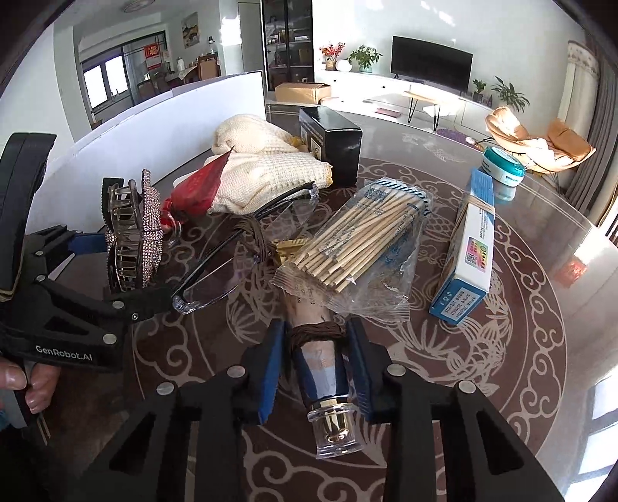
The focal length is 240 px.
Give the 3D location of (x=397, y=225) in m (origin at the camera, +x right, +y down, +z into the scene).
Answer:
(0.057, -0.017, 0.147)

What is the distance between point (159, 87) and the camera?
2.99 meters

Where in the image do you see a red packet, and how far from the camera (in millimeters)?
(197, 189), 123 millimeters

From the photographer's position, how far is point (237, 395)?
6.2cm

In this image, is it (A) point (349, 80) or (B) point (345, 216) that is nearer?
(B) point (345, 216)

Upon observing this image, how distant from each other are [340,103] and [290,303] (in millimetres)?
2818

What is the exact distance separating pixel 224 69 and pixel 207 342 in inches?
185.25

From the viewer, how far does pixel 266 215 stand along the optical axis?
0.574 ft

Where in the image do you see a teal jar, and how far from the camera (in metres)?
(503, 169), 0.222 metres

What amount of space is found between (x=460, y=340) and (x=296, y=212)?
148 millimetres

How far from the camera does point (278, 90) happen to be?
8.083ft

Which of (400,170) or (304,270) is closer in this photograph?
(304,270)

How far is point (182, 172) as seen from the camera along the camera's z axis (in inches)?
10.44

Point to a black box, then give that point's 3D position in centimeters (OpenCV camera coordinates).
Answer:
(333, 142), at (1.9, -8.8, 18.0)

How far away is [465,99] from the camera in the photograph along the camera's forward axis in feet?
5.42

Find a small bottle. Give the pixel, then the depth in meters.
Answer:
(327,390), 0.083 meters

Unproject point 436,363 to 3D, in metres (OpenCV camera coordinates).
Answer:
(0.068, 0.059, 0.104)

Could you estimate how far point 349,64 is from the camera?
7.099 ft

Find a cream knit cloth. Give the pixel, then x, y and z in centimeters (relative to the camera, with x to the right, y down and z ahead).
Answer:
[263, 169], at (-3.5, -6.3, 17.4)

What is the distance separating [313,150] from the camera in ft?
0.70

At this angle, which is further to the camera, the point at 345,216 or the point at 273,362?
the point at 345,216

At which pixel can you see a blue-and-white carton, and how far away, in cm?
(468, 247), 10.6 cm

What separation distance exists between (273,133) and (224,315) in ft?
0.55
